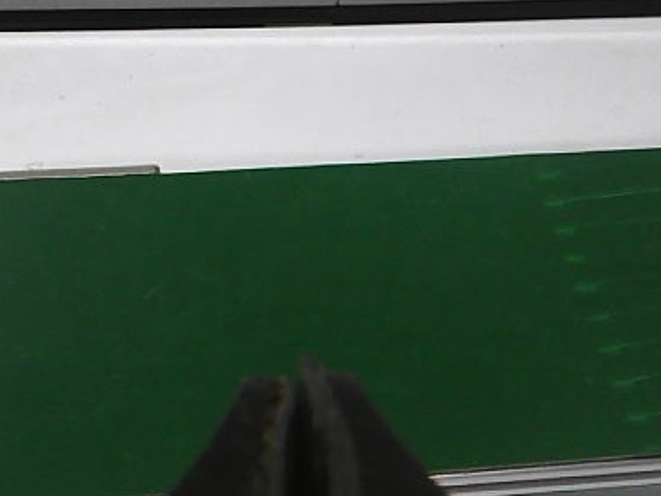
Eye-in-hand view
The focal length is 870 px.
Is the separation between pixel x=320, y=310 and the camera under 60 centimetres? Yep.
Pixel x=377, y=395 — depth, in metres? Looks like 0.326 metres.
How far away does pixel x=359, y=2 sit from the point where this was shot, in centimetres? 56.1 centimetres.
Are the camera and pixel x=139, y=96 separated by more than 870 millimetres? Nope.
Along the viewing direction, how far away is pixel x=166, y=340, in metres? Depth: 0.334 metres.
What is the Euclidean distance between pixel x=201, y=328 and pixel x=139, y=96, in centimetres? Roughly 21.9 centimetres.
